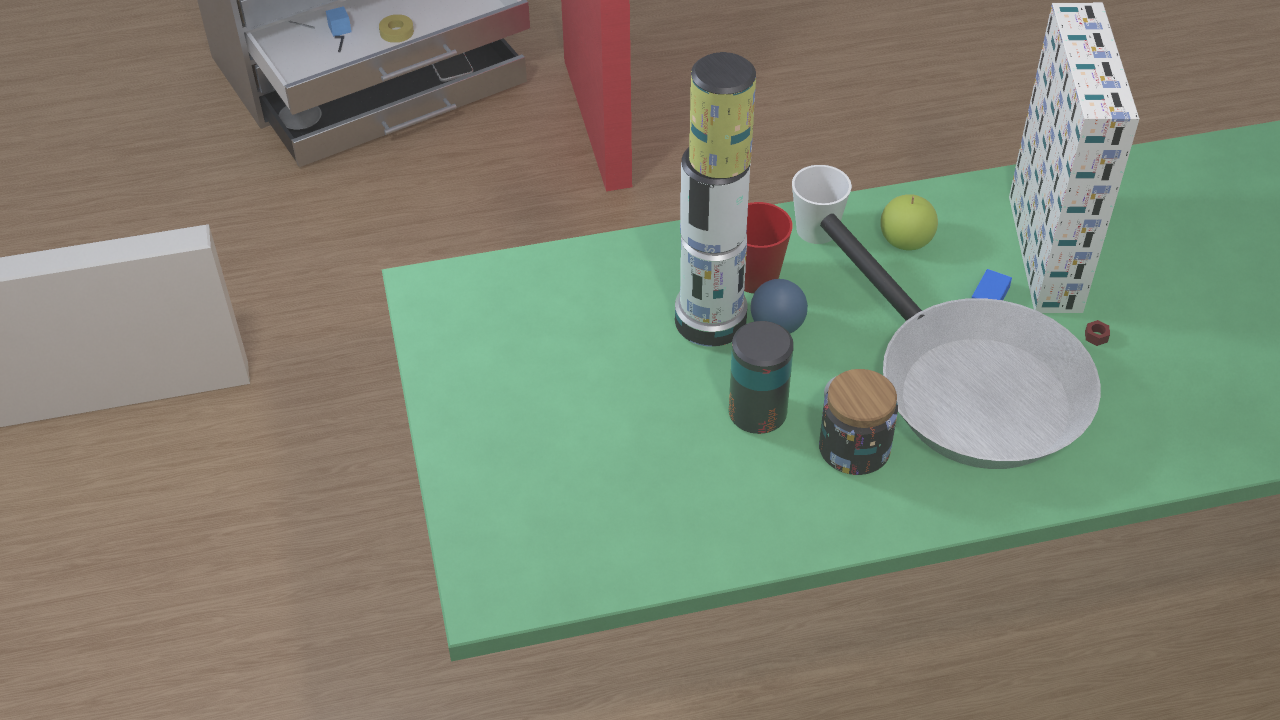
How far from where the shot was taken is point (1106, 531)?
2.705m

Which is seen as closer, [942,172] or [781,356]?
[781,356]

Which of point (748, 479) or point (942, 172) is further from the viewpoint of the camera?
point (942, 172)

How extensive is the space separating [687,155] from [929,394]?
394 mm

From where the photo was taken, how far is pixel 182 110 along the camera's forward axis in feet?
11.293

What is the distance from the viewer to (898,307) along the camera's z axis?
188.0 centimetres

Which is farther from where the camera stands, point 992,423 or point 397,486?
point 397,486

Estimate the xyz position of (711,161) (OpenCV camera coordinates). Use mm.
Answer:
(75, -207, 1690)

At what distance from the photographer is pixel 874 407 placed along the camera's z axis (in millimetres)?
1709

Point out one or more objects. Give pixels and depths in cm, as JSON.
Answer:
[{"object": "cup", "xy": [765, 243], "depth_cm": 196.3}, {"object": "can", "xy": [712, 209], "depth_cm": 173.8}]

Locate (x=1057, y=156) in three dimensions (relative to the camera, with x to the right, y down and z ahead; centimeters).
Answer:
(46.9, -22.8, 181.7)

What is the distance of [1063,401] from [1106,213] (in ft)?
0.709

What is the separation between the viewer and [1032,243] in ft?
6.356

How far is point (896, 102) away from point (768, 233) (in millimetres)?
1592

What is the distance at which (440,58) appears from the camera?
3.215 metres

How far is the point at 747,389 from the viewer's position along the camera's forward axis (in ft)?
5.753

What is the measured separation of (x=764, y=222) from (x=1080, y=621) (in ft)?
3.387

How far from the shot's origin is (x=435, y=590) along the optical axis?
103.81 inches
